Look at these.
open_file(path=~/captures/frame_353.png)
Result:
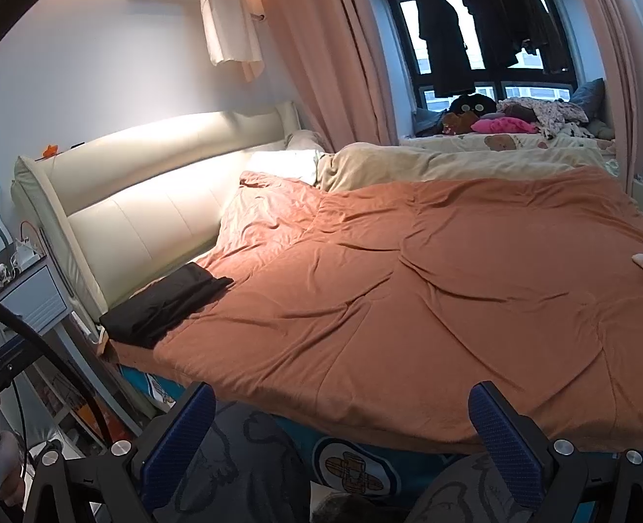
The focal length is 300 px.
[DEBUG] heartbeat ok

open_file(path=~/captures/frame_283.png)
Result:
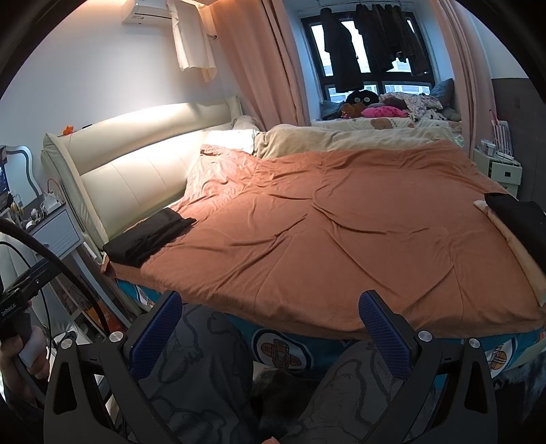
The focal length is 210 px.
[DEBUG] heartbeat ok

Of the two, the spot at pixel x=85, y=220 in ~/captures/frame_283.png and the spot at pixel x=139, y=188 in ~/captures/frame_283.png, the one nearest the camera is the spot at pixel x=85, y=220 in ~/captures/frame_283.png.
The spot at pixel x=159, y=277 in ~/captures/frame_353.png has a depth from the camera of 1.123 m.
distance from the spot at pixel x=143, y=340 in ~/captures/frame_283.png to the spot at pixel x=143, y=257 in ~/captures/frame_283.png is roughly 0.594 m
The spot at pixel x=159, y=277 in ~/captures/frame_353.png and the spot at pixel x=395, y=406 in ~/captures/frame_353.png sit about 1.117 m from each other.
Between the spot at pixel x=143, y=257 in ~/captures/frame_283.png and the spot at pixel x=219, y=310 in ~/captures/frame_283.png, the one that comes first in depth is the spot at pixel x=219, y=310 in ~/captures/frame_283.png.
